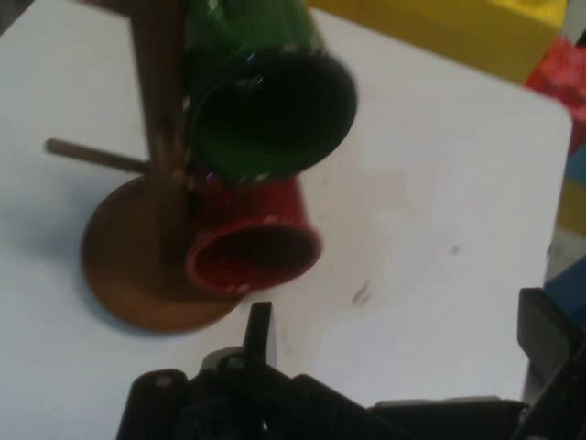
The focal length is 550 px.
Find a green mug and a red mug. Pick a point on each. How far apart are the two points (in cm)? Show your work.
Green mug: at (273, 100), depth ≈ 32.4 cm
Red mug: at (257, 242), depth ≈ 44.7 cm
Gap in the image plane ≈ 9.0 cm
Depth gap = 44.7 − 32.4 = 12.3 cm
Straight-line distance = √(gap in the image plane² + depth gap²) = √(9.0² + 12.3²) = 15.2 cm
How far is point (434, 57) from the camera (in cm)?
63.5
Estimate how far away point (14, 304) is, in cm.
44.0
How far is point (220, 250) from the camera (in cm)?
43.5
